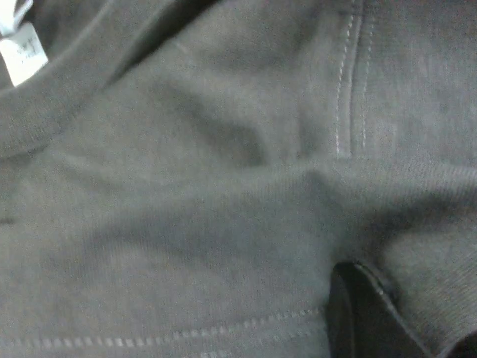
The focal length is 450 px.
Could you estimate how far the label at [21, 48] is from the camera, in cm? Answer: ~18.7 centimeters
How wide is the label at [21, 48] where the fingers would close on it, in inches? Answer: ~0.7 inches
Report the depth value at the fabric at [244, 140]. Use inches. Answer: ~5.9 inches
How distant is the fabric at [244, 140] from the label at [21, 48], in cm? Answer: ~10.5 centimeters
